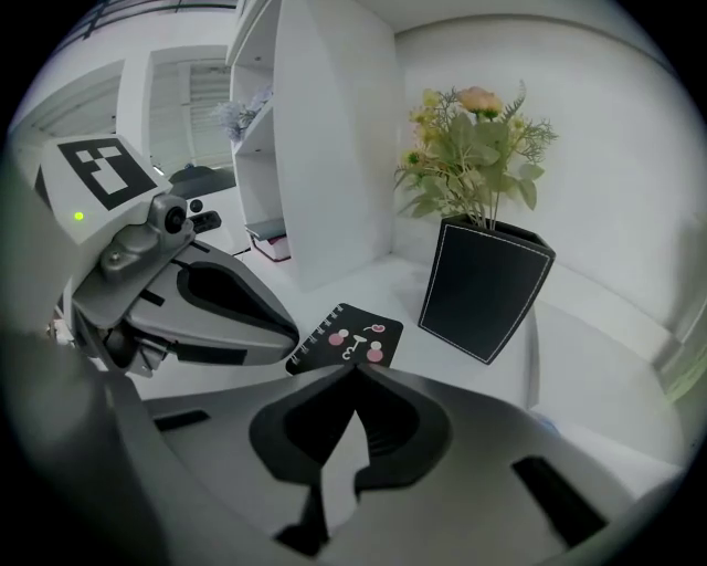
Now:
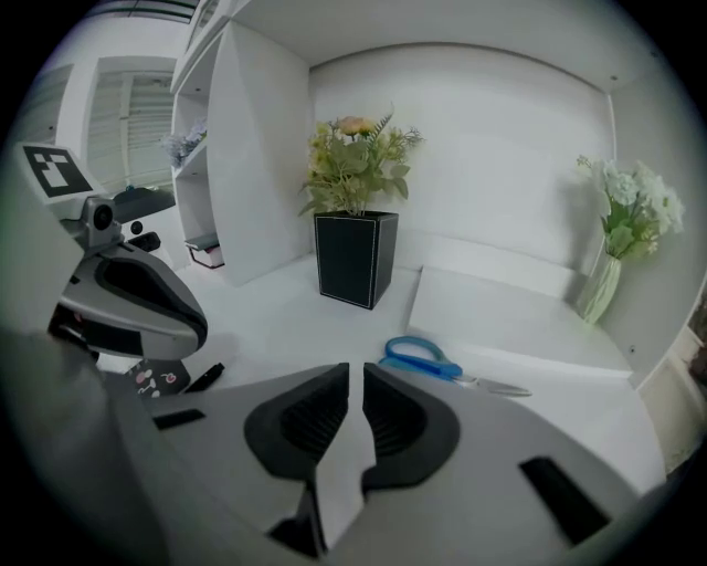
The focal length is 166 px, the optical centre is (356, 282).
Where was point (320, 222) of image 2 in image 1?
[450, 233]
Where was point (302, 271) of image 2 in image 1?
[386, 282]
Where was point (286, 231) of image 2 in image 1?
[369, 227]
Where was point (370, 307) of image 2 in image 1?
[488, 362]
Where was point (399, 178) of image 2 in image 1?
[528, 181]
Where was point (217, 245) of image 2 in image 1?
[283, 236]
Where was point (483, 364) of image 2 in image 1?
out of view
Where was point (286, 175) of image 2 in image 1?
[375, 156]
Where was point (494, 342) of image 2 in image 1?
out of view
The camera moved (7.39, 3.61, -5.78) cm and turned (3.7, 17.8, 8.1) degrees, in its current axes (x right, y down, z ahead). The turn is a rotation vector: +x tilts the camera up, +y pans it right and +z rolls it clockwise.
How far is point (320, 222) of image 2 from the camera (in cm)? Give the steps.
Match in image 1: (450, 233)
Lens distortion: too large to triangulate
Estimated depth ≈ 19.6 cm
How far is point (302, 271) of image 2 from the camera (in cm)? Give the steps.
Match in image 1: (386, 282)
Lens distortion: small
With the camera's turn undone = (386, 282) rotated by (-3.7, -17.8, -8.1) degrees = (335, 292)
Disparity in x = 335 - 302 = 33 px
Pixels from centre = 335 - 356 = -21 px
Depth = (focal length · move right - pixels from centre · move ahead) / disparity = (166 · 7.39 - (-21) · (-5.78)) / 33 = (1226.74 - 121.38) / 33 = 1105.36 / 33 = 33.5 cm
